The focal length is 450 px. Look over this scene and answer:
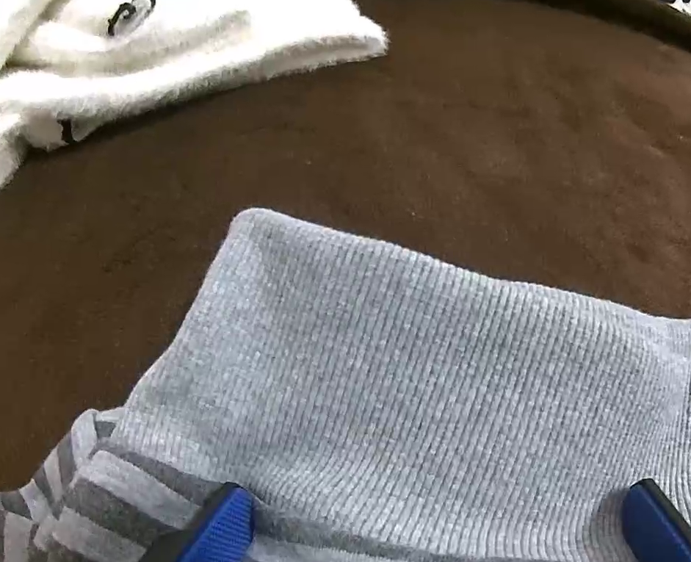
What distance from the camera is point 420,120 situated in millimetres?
224

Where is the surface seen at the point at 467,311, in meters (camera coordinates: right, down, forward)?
(0.029, 0.007, 0.104)

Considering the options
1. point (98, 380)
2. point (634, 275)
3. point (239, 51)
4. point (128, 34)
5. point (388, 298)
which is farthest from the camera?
point (239, 51)

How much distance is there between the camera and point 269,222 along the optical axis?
0.389 ft

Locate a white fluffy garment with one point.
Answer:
(85, 50)

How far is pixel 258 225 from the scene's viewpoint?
11.9 centimetres

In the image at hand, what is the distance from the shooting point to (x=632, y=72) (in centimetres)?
29.4

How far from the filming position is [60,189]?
206 millimetres

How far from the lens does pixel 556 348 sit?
99 mm

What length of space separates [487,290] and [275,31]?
216 millimetres

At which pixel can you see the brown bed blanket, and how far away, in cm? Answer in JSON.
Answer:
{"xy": [540, 117], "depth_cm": 23.1}

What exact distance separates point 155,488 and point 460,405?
8.0 cm

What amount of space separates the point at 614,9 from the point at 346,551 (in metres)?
0.527

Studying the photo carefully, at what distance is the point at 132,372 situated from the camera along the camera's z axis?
140 mm

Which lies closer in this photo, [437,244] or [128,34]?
[437,244]

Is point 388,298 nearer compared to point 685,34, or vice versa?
point 388,298

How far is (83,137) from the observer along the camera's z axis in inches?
9.20

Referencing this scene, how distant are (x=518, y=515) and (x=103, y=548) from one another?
0.104 m

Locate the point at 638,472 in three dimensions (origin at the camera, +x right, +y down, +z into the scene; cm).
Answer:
(7.5, 4.8, 9.0)
